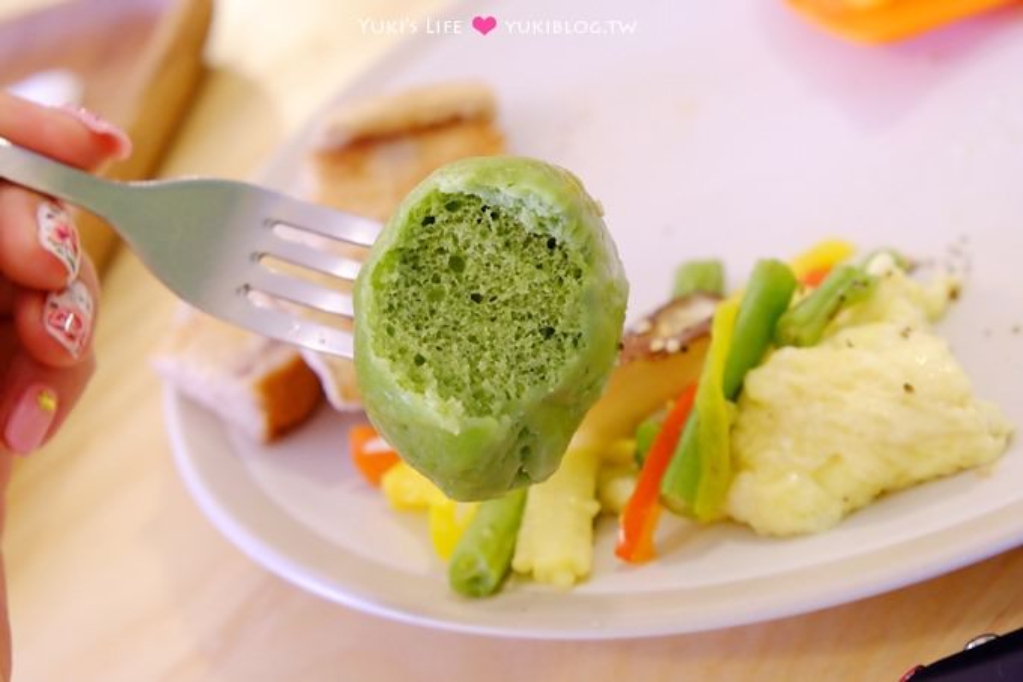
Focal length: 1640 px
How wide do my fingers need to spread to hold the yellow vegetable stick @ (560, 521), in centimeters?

approx. 1.5 centimeters

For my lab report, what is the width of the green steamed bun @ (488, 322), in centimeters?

approx. 4.6 centimeters

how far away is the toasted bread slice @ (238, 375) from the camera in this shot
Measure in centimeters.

approx. 41.6 centimeters

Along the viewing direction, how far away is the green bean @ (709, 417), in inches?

approx. 13.5 inches

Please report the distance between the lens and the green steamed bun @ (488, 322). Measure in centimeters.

approx. 28.3 centimeters

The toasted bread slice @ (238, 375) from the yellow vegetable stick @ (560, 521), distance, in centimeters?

approx. 10.6 centimeters

